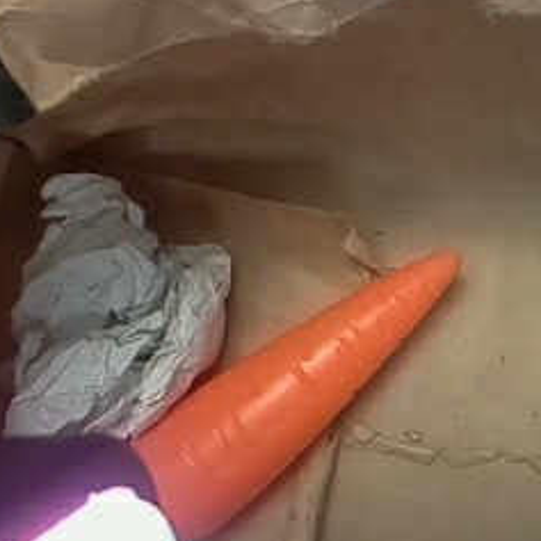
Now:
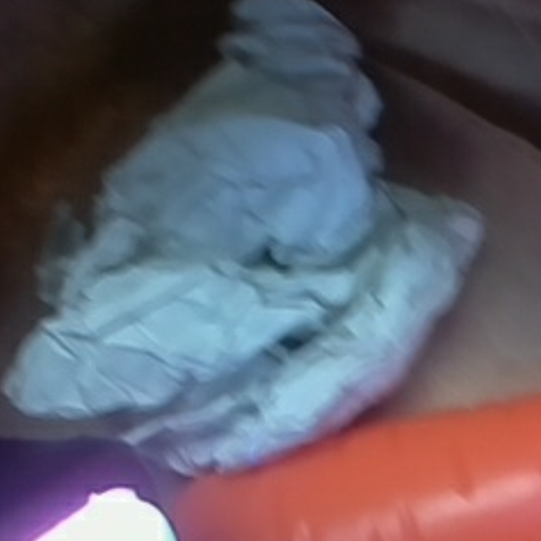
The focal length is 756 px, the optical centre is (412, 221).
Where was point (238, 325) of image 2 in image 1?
[110, 360]
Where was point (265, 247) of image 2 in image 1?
[111, 315]
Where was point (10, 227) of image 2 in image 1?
out of view
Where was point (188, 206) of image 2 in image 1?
[60, 312]
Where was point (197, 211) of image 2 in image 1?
[66, 312]
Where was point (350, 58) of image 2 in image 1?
[118, 193]
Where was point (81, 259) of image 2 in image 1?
[16, 360]
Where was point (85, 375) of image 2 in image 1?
[43, 415]
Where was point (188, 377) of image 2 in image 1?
[95, 396]
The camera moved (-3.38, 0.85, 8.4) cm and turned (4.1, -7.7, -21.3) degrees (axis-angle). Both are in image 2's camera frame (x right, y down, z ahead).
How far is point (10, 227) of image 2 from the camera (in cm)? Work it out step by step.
Match in image 1: out of view, so can't triangulate
Depth ≈ 12.5 cm
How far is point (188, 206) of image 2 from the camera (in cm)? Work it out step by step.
Match in image 1: (60, 312)
Lens distortion: too large to triangulate
Depth ≈ 9.3 cm
